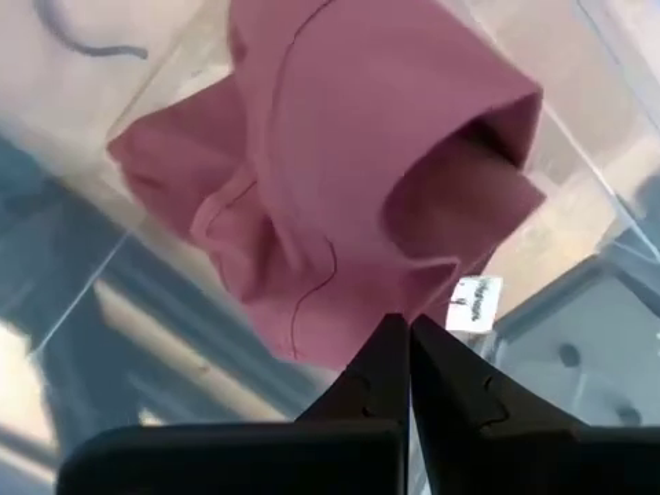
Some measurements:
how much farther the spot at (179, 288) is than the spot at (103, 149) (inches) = 1.5
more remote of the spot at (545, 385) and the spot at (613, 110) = spot at (545, 385)
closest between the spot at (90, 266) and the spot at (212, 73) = spot at (212, 73)
